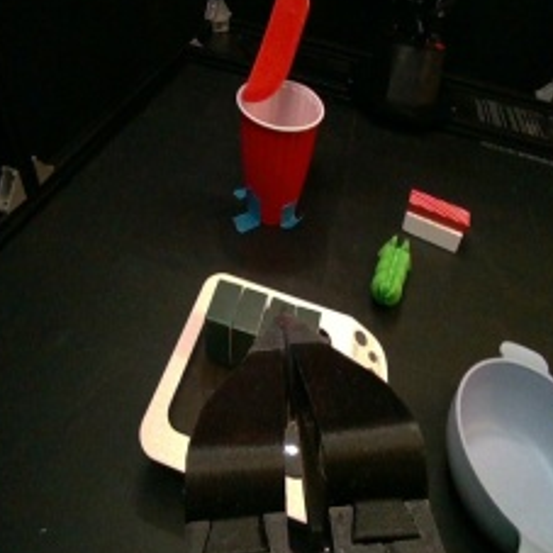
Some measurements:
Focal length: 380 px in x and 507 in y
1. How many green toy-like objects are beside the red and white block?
Just one.
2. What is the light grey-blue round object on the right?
It looks like a plastic bowl or pan with small side handles.
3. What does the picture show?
A dark gripper reaches over a white-rimmed board with dark green blocks on a black surface, with a red cup, a small bright green object, a red and white block and a pale bowl around it.
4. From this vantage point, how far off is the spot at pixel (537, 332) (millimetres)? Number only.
413
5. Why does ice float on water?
Ice floats because it is less dense than liquid water.
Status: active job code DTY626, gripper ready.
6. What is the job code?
DTY626
